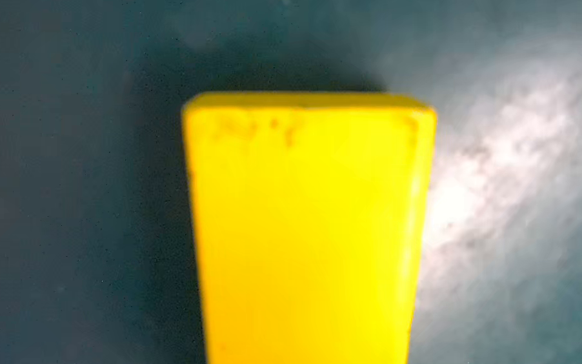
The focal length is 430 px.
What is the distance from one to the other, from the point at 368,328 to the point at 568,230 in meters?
0.044

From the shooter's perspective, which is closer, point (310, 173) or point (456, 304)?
point (310, 173)

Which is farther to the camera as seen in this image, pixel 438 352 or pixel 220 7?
pixel 438 352

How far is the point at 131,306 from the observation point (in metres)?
0.073

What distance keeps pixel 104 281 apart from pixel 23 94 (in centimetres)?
2.8

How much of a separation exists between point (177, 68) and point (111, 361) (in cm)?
4.9

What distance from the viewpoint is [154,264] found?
71mm

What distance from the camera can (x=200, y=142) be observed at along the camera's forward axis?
53mm

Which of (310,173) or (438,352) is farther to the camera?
(438,352)

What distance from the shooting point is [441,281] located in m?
0.077

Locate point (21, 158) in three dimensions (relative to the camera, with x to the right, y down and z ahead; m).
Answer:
(-0.039, -0.003, 0.064)

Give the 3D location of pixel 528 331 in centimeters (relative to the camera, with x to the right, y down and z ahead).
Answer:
(4.8, 2.8, 8.3)

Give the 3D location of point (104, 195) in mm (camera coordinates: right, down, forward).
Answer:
(-28, 2, 67)

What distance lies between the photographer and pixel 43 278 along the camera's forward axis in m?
0.070

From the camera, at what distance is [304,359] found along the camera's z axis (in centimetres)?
6.1

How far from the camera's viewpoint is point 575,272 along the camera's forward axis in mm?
79

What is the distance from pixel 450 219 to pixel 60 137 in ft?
0.204

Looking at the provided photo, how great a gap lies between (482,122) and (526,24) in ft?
0.046

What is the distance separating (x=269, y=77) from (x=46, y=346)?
5.7 centimetres

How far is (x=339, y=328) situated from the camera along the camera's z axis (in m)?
0.059

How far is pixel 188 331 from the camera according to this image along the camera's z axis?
0.075 metres
